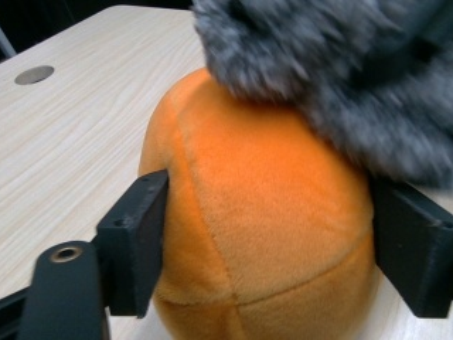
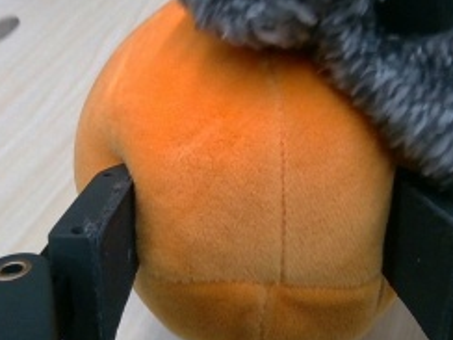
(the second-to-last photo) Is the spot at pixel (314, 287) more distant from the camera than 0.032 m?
Yes.

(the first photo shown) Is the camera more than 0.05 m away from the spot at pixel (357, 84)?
Yes.

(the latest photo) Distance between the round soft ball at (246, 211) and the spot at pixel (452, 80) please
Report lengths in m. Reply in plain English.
approx 0.046 m

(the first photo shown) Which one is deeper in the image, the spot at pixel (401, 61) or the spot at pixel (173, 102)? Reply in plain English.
The spot at pixel (173, 102) is deeper.

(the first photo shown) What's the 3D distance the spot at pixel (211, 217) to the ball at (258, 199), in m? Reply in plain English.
That's roughly 0.012 m.

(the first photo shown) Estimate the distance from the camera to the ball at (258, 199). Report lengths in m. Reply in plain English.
The ball at (258, 199) sits about 0.075 m away.

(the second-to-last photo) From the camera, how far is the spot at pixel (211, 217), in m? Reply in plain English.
That's 0.075 m.

